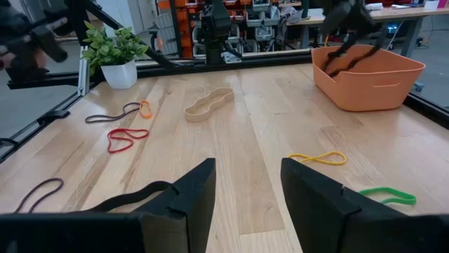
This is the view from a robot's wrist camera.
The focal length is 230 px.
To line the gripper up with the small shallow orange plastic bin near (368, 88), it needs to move 23.1 cm right.
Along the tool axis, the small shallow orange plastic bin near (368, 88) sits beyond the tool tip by 28.7 cm.
